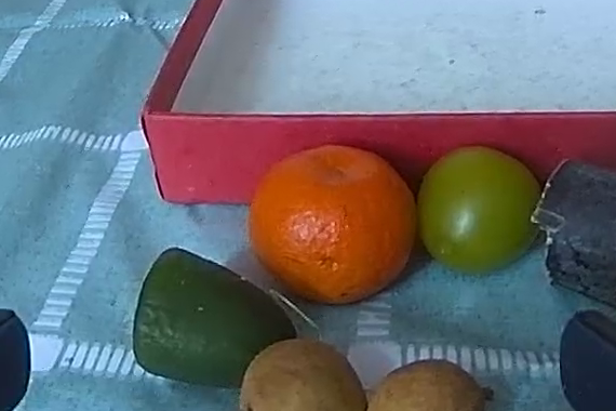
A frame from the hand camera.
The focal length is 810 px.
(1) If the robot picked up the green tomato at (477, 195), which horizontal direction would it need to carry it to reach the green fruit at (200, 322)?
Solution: left
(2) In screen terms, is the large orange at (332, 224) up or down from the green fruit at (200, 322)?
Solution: up
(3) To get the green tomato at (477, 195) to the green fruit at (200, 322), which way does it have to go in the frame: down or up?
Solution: down
